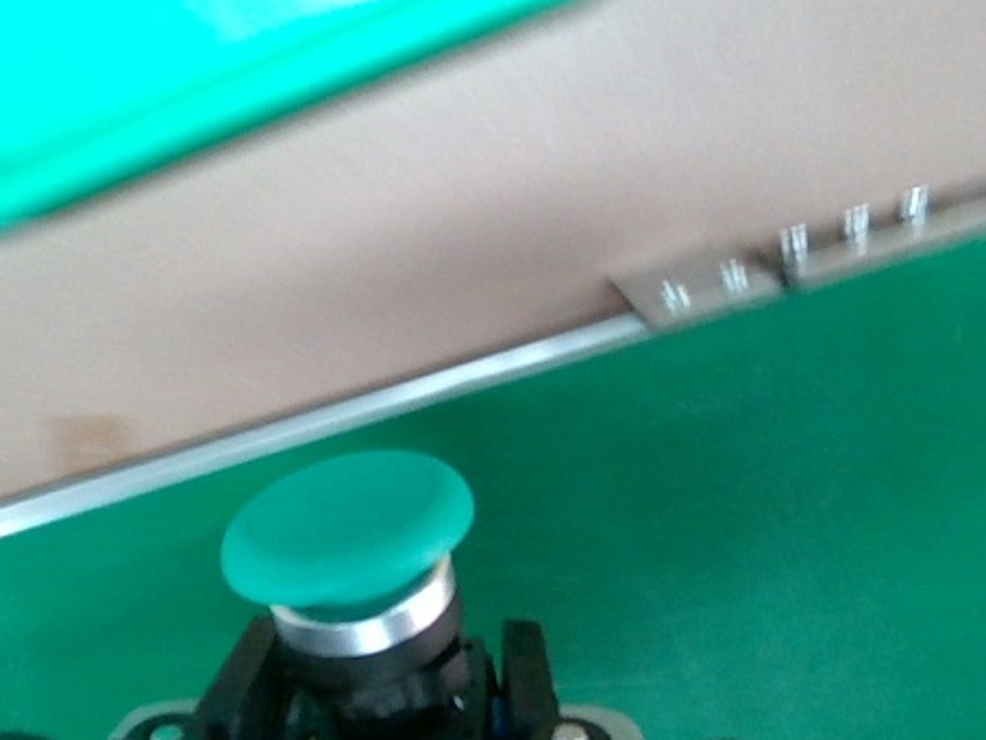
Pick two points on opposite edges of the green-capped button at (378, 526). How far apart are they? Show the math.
True size: about 4.2 cm
Opposite edges: (222, 546), (470, 515)
Apparent size = sqrt((470 - 222)^2 + (546 - 515)^2) = 250 px
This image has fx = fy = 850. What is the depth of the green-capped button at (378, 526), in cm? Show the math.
Distance = focal length * true size / apparent size = 850 * 4.2 / 250 = 14.3 cm
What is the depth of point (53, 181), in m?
0.249
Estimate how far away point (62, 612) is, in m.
0.235
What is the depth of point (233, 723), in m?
0.123
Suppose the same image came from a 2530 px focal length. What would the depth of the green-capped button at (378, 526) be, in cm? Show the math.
Distance = focal length * true size / apparent size = 2530 * 4.2 / 250 = 42.5 cm
